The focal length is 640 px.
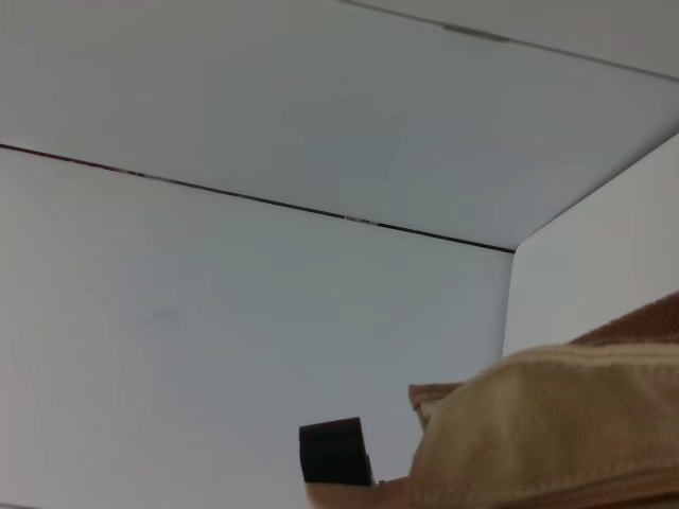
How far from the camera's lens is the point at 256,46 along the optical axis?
1.685ft

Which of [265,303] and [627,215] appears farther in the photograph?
[265,303]

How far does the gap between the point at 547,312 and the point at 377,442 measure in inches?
9.91

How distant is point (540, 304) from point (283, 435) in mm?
329

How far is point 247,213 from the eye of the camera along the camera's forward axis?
2.648 feet

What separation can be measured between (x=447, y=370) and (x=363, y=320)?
0.393 feet

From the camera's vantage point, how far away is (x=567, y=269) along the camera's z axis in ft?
2.167

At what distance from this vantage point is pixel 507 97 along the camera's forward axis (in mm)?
519

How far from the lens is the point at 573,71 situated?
1.564ft

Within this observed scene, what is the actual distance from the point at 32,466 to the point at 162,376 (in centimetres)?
16.5

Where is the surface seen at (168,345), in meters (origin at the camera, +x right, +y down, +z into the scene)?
(-0.210, 0.105, 0.760)

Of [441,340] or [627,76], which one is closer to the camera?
[627,76]

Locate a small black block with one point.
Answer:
(334, 453)

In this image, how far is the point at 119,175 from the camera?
799mm

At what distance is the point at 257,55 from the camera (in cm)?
52.4

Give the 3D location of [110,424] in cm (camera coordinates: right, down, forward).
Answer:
(-26.6, 19.1, 73.3)

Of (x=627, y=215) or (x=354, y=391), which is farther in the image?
(x=354, y=391)

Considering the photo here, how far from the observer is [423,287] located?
81.3 cm
